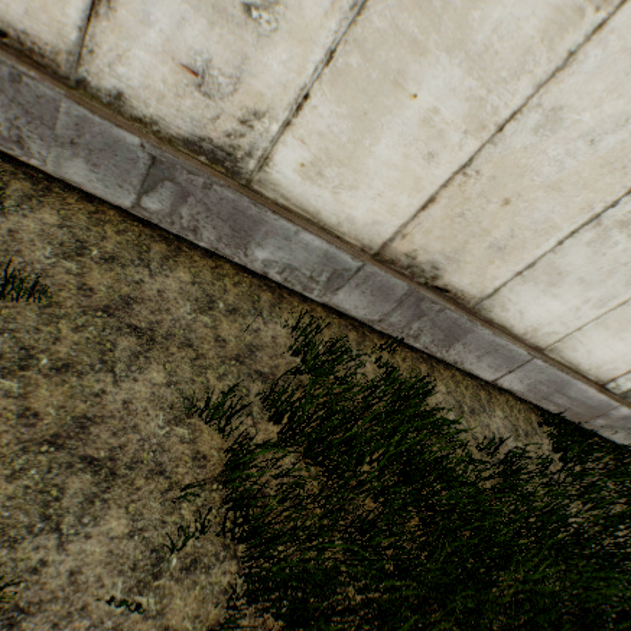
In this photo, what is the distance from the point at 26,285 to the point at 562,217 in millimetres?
3966

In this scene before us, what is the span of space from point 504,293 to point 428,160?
5.49ft

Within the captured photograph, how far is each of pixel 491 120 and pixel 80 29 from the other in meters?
2.60

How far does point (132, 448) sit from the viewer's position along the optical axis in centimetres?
282

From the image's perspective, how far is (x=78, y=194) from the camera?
3.75 m

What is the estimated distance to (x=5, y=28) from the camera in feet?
9.37

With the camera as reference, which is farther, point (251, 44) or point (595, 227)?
point (595, 227)

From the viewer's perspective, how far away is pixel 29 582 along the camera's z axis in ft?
7.18

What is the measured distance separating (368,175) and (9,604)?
3284 millimetres

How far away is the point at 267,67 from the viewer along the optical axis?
2.97 m

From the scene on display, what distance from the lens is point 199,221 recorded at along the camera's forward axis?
3.78 meters

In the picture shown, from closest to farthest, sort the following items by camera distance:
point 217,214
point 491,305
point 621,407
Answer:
point 217,214
point 491,305
point 621,407

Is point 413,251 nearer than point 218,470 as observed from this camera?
No

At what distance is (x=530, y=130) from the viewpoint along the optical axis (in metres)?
3.22

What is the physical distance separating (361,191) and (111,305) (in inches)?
79.1

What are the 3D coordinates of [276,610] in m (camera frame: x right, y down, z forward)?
(-0.22, 1.67, 2.52)

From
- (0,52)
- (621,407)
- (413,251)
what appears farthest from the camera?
(621,407)

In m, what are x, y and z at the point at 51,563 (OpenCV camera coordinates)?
(-1.31, 1.24, 2.27)

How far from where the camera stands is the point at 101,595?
230 centimetres

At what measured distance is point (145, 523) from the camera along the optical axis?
103 inches

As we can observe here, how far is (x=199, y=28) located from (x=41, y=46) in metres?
0.96

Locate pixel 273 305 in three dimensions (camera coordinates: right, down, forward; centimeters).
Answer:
(-38, -8, 429)

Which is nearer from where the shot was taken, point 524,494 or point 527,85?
point 527,85
